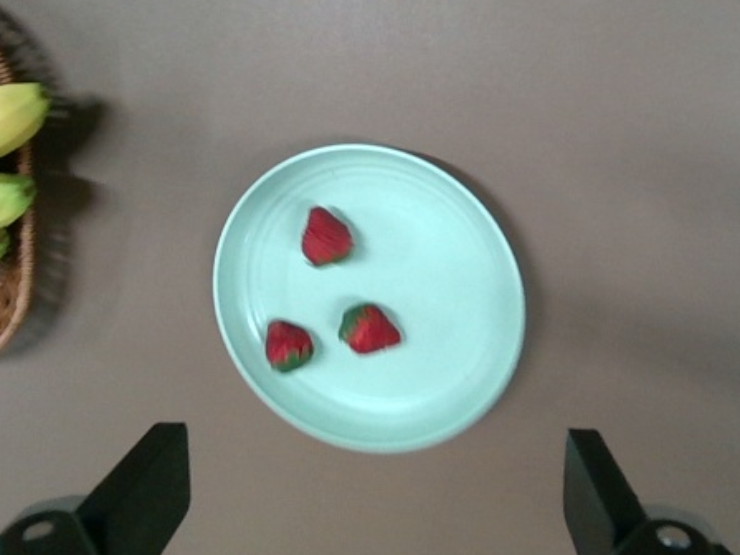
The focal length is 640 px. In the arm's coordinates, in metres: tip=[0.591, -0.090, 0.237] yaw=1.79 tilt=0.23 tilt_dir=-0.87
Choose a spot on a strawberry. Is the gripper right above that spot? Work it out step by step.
Strawberry: pixel (367, 331)
Where the gripper would land: (477, 252)
Error right in the picture ≈ -0.067 m
Error up in the picture ≈ -0.049 m
Picture right, in the arm's axes = (cos(yaw), sin(yaw)) = (cos(1.79), sin(1.79)) = (-0.217, 0.976)
Picture up, in the arm's axes = (-sin(yaw), cos(yaw)) = (-0.976, -0.217)
Move = error right × picture right + error up × picture up = -0.067 × (-0.217, 0.976) + (-0.049) × (-0.976, -0.217) = (0.062, -0.055) m
Target = tip + move = (0.591, -0.090) + (0.062, -0.055) = (0.653, -0.145) m
Length of the move = √(0.062² + (-0.055)²) = 0.083 m
Lined up (within 0.02 m)? 0.083 ≥ 0.02, so no
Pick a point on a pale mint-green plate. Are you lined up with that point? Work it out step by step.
Pale mint-green plate: pixel (433, 261)
Where the gripper would land: (477, 252)
Error right in the picture ≈ -0.028 m
Error up in the picture ≈ -0.007 m
Picture right, in the arm's axes = (cos(yaw), sin(yaw)) = (cos(1.79), sin(1.79)) = (-0.217, 0.976)
Picture up, in the arm's axes = (-sin(yaw), cos(yaw)) = (-0.976, -0.217)
Move = error right × picture right + error up × picture up = -0.028 × (-0.217, 0.976) + (-0.007) × (-0.976, -0.217) = (0.013, -0.026) m
Target = tip + move = (0.591, -0.090) + (0.013, -0.026) = (0.604, -0.116) m
Length of the move = √(0.013² + (-0.026)²) = 0.029 m
Lined up (within 0.02 m)? 0.029 ≥ 0.02, so no
